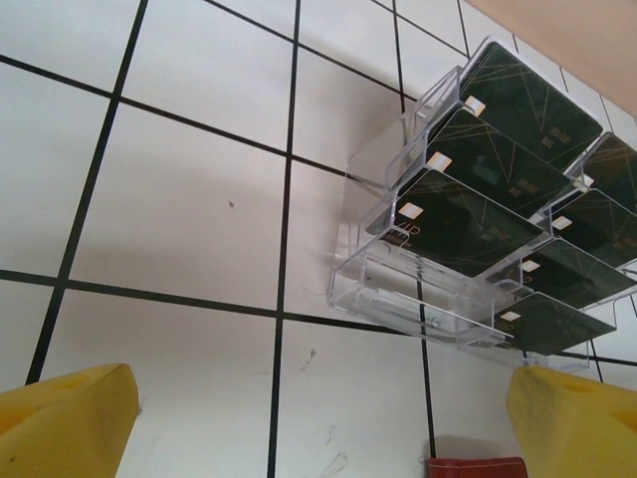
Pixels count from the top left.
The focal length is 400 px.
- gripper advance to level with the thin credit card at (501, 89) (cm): 13.7
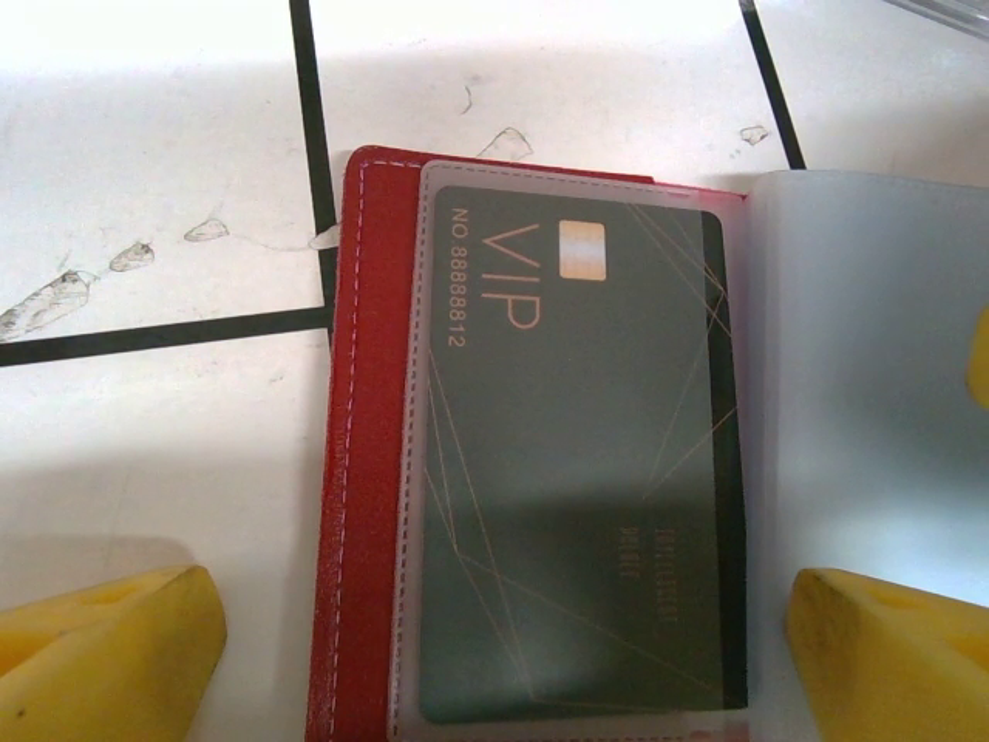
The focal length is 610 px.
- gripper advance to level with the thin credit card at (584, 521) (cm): 0.8
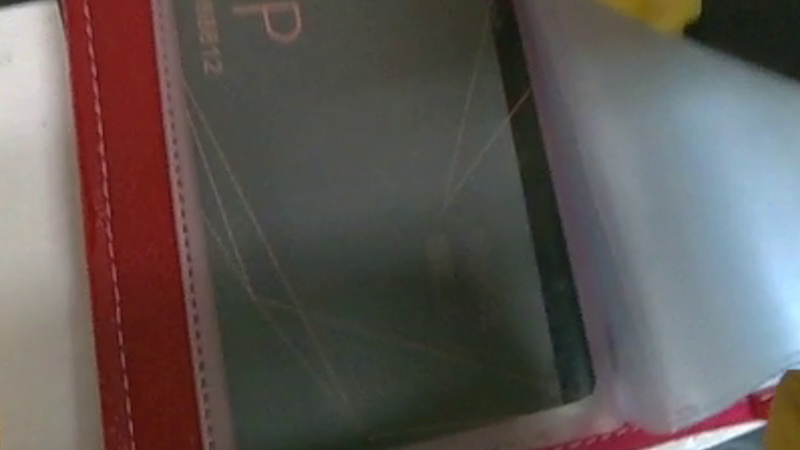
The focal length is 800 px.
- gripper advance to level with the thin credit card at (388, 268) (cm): 2.5
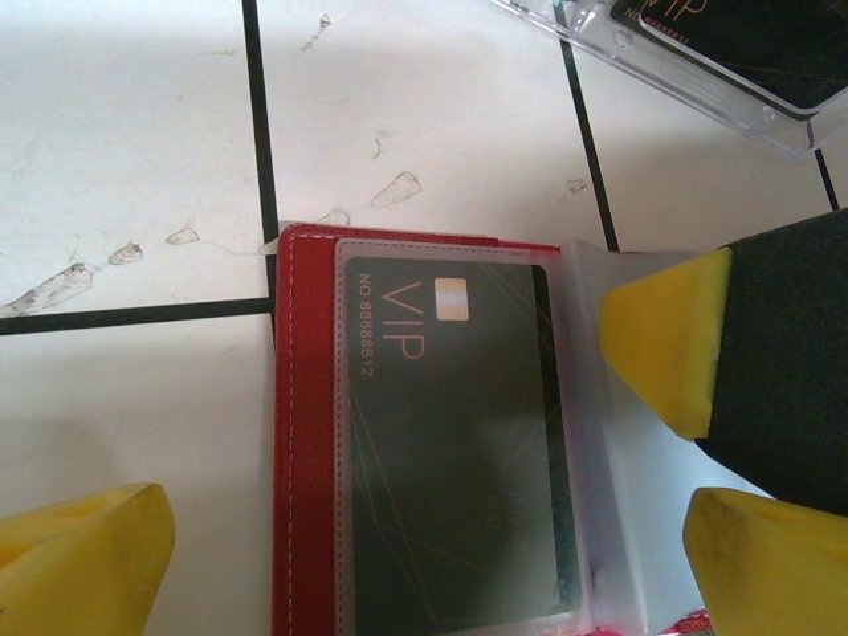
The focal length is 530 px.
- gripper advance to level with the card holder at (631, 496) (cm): 2.7
